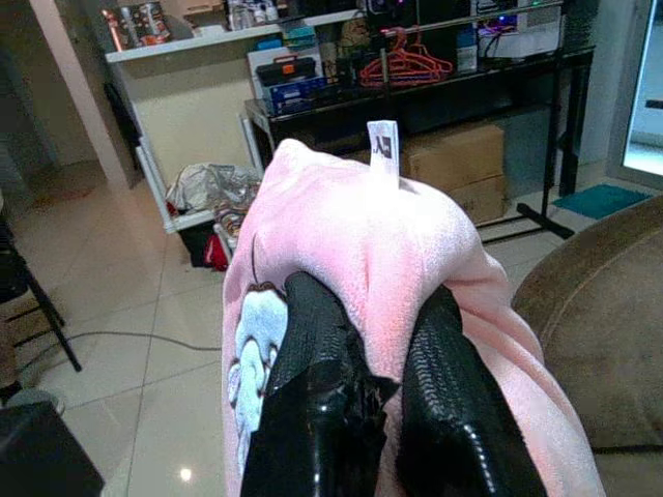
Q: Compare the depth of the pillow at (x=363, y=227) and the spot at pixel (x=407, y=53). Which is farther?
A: spot at pixel (x=407, y=53)
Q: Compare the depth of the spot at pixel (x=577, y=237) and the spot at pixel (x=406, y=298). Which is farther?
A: spot at pixel (x=577, y=237)
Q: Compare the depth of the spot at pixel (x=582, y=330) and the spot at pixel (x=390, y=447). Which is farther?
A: spot at pixel (x=582, y=330)
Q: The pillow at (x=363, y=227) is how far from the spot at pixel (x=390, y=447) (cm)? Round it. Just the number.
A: 4
